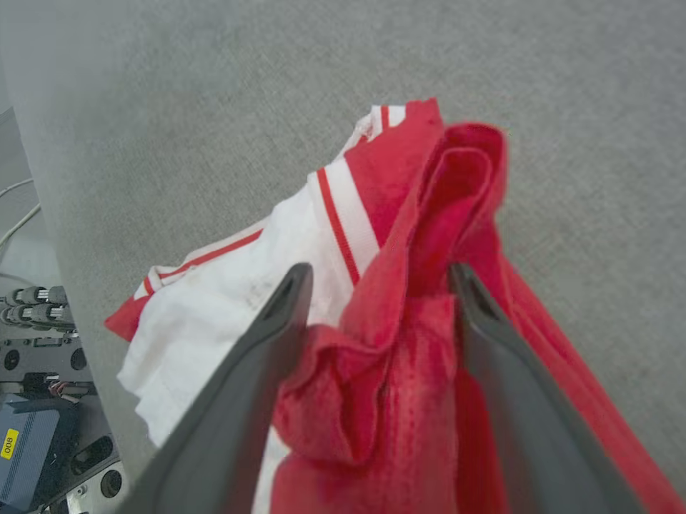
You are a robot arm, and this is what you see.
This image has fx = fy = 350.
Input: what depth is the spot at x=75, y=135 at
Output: Estimated at 9.7 inches.
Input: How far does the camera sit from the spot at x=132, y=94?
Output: 9.2 inches.
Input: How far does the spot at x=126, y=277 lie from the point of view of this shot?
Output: Looks like 7.8 inches.
